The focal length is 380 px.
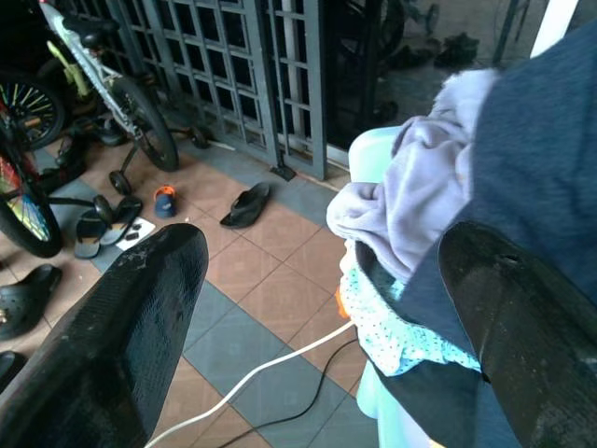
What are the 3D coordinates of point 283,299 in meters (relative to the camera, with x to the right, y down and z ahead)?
(-0.054, 0.204, 1.005)

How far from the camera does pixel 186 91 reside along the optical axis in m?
1.513

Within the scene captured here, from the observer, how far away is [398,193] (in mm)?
271

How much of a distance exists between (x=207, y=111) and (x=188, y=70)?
0.160m

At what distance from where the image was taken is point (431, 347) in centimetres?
25.4

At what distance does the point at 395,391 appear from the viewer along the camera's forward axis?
28.1 cm

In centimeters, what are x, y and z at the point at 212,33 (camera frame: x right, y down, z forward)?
(-30.3, -63.2, 123.2)

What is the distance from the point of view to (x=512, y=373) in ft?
0.237

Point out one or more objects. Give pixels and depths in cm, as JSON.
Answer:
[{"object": "teal dotted cloth", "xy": [392, 327], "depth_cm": 26.5}, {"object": "lilac cloth", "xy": [420, 197], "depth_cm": 25.9}]

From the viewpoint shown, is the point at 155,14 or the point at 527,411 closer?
the point at 527,411

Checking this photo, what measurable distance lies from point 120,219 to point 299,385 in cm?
81.1

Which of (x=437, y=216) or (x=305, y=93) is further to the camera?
(x=305, y=93)

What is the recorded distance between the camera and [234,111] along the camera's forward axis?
4.442 ft

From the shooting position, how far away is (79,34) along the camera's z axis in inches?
47.44

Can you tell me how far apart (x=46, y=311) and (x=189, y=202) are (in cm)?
52.4

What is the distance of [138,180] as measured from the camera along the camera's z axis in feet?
4.553

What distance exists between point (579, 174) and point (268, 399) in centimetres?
83.5

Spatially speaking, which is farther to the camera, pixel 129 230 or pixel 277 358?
pixel 129 230
